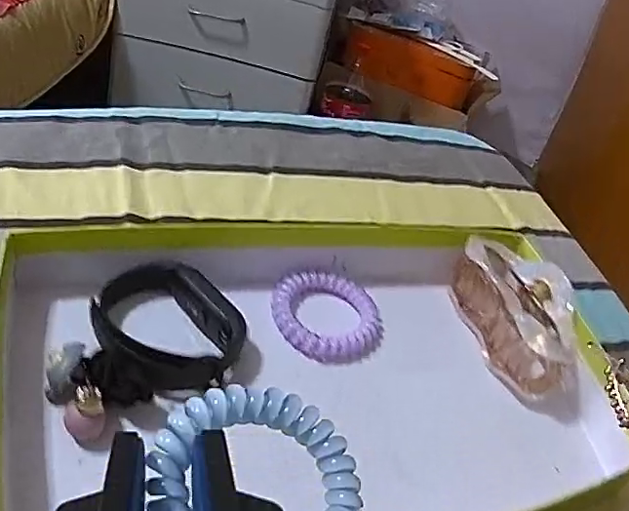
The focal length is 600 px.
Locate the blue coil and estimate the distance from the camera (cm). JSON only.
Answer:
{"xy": [253, 462], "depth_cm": 21.6}

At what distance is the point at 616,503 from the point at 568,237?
21.8 centimetres

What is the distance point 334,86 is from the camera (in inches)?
46.27

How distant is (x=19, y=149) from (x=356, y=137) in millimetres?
235

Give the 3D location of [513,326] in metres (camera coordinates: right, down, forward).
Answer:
(0.098, 0.032, 0.281)

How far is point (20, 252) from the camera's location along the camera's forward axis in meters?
0.230

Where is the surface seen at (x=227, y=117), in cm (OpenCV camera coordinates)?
(-5.7, -9.6, 40.5)

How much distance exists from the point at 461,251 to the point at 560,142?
4.085ft

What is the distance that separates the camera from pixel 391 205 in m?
0.383

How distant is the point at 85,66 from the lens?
1.027m

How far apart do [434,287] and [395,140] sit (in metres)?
0.159

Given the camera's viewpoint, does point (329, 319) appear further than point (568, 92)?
No

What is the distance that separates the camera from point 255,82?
1064mm

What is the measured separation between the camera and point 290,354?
261 mm

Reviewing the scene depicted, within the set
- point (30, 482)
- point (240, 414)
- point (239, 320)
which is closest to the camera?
point (240, 414)

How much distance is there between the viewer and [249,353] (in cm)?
25.4

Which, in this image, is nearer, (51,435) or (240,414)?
(240,414)

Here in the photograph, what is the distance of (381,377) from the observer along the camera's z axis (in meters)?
0.268
